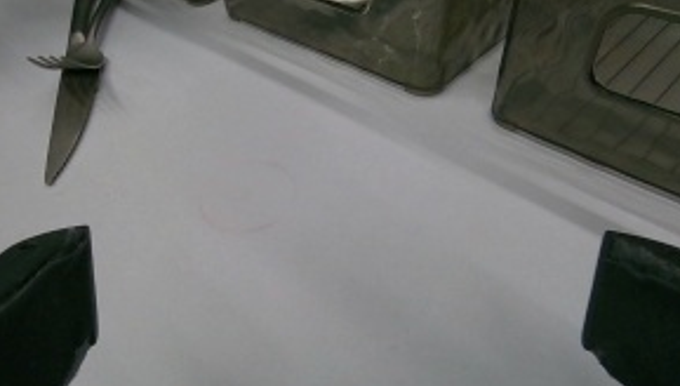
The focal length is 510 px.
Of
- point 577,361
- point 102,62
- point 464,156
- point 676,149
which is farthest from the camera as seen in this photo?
point 102,62

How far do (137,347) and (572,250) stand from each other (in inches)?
5.79

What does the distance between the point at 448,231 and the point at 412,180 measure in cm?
2.8

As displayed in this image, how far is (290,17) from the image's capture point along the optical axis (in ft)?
0.877

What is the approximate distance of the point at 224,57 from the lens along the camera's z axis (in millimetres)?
273

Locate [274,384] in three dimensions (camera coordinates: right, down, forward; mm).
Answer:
(-20, 57, 149)

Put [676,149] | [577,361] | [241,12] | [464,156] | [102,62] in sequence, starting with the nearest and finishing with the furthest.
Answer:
[577,361] → [676,149] → [464,156] → [102,62] → [241,12]

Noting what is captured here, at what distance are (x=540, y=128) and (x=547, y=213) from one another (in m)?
0.040

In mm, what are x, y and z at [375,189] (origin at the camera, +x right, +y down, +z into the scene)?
(13, -1, 202)

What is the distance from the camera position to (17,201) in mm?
206

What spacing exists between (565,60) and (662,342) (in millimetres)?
135

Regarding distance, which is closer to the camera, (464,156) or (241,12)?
(464,156)

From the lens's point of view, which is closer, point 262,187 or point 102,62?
point 262,187

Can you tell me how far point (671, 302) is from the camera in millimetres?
76

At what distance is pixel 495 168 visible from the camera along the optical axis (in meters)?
0.206

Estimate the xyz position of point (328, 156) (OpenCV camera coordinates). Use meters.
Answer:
(-0.005, -0.015, 0.215)

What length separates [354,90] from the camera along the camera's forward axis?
0.246 meters

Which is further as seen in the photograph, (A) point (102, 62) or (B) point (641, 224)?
(A) point (102, 62)

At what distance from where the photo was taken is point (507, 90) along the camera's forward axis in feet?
0.699

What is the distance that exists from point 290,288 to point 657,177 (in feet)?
0.442

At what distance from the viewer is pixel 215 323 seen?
0.536ft

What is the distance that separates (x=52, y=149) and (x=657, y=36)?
11.53 inches

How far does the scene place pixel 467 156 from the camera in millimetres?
211
